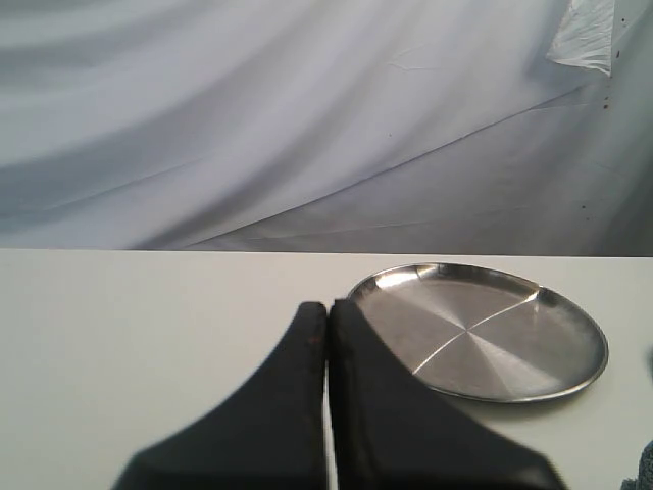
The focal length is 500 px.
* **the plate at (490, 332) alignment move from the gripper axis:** 15.7 cm to the right, 19.7 cm down.
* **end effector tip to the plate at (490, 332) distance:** 40.5 cm.
